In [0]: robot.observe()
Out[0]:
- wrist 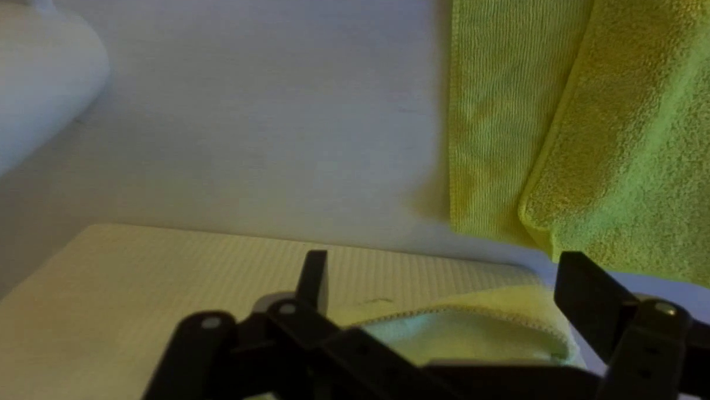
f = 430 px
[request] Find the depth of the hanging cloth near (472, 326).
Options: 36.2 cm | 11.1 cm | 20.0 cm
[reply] 20.0 cm
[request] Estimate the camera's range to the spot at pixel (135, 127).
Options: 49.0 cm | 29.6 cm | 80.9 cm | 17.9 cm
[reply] 29.6 cm
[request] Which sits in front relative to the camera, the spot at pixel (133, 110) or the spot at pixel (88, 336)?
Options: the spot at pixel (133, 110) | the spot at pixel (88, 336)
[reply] the spot at pixel (88, 336)
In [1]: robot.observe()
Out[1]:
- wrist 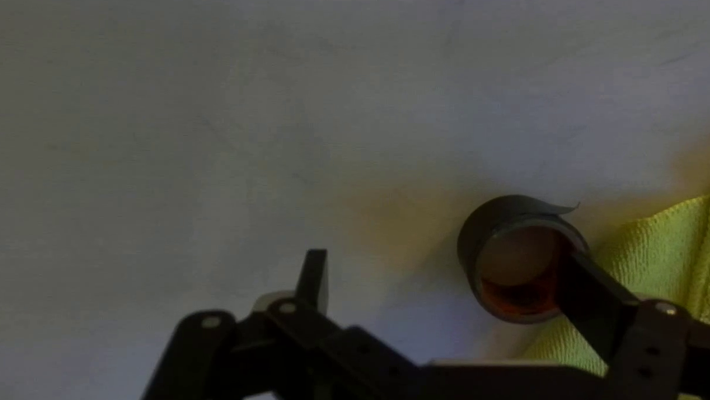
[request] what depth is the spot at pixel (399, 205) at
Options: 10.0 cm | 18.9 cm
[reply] 18.9 cm
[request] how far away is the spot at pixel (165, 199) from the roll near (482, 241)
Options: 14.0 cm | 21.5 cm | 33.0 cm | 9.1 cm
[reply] 14.0 cm
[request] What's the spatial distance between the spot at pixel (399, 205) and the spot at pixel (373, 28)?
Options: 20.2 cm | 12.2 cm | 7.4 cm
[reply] 7.4 cm
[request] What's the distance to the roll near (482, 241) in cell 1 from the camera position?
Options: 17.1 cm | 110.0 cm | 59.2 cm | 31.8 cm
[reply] 17.1 cm
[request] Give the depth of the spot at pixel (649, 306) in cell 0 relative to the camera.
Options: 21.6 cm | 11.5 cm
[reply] 11.5 cm
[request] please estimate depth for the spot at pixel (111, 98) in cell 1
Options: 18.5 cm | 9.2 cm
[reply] 18.5 cm
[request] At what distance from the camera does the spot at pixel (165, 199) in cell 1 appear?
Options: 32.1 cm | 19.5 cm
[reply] 19.5 cm
